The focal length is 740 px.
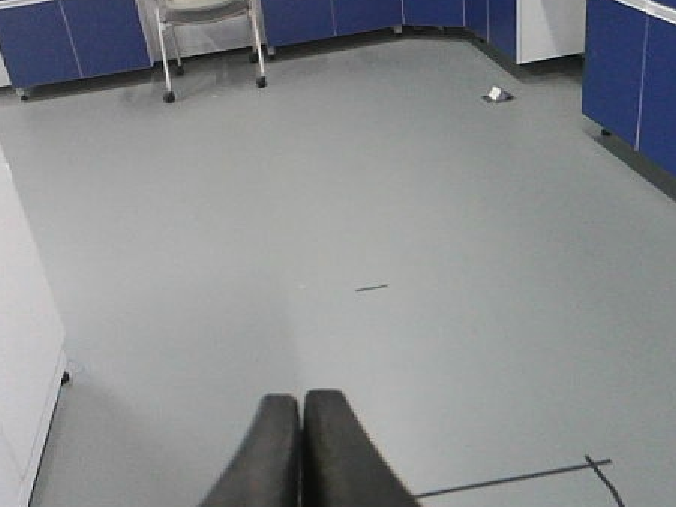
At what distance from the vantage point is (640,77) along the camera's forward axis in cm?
227.8

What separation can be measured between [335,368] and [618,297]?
726mm

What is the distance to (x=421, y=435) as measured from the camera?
1.510 metres

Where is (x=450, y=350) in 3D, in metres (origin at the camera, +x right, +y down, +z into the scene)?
(0.263, 0.227, 1.746)

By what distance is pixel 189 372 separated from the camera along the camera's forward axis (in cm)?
176.9

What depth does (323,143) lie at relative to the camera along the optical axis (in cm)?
299.5

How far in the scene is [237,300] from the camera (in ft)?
6.669

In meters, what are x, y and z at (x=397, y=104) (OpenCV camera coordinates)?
(0.264, -0.662, 3.289)

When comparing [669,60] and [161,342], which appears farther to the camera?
[669,60]

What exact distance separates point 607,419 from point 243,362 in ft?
2.684

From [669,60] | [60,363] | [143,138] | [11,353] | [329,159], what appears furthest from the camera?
[143,138]

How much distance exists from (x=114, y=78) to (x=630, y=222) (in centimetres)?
314.5

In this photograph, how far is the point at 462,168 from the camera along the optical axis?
263.3 cm

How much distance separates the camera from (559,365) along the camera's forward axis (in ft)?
5.439

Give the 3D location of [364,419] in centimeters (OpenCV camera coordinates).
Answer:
(5.6, 35.2, 156.7)

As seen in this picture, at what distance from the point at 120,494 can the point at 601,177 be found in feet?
5.829

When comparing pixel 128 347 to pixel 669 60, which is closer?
pixel 128 347

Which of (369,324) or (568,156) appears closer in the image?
(369,324)

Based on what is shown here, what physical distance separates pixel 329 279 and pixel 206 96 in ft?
6.593

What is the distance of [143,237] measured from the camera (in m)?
2.439

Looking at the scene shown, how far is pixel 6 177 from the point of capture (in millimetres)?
1577

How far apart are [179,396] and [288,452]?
1.666m

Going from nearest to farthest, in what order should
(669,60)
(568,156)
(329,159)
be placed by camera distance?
(669,60)
(568,156)
(329,159)
